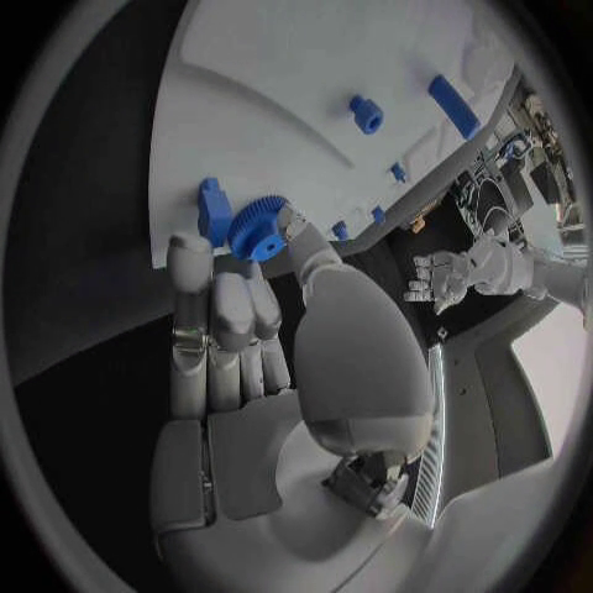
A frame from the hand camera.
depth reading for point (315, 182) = 12.8 centimetres.
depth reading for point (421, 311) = 232.0 centimetres.
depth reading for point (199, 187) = 7.7 centimetres.
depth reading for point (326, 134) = 8.6 centimetres.
